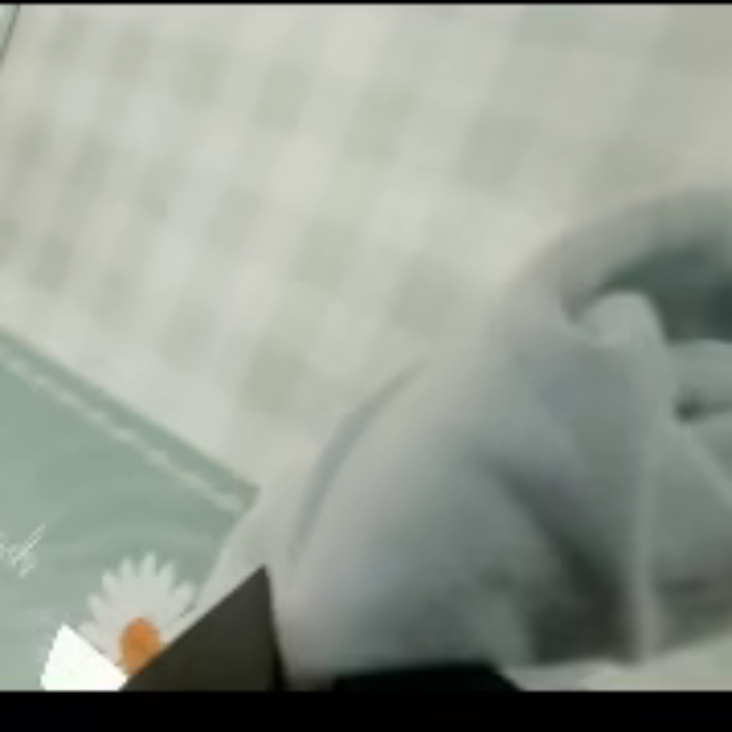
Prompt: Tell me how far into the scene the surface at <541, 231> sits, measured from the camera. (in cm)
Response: Close to 47.6 cm.

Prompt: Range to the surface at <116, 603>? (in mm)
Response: That's 614 mm.

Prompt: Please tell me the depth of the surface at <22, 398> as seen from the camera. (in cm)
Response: 69.0 cm, roughly.

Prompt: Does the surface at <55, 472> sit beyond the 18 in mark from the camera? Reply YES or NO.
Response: YES

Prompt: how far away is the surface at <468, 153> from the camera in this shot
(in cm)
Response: Maybe 50.3 cm.

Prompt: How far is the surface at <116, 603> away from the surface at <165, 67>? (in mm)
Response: Around 366 mm.

